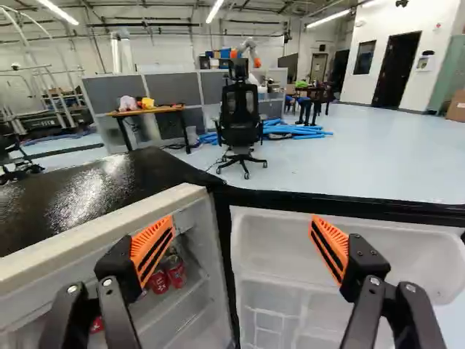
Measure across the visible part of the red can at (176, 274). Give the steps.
Physical size ≈ 11.5 cm
Edges: (173, 254), (179, 288)
Size in the image = √((179 - 173)² + (288 - 254)²) = 35 px
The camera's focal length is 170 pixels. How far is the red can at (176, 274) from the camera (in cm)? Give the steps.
Distance from the camera = focal length · physical size / size in the image = 170 · 11.5 / 35 = 55.9 cm
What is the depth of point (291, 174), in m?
2.014
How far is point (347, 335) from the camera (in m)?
0.078
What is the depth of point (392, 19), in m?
4.588
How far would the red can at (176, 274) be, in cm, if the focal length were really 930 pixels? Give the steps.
Distance from the camera = focal length · physical size / size in the image = 930 · 11.5 / 35 = 305.6 cm
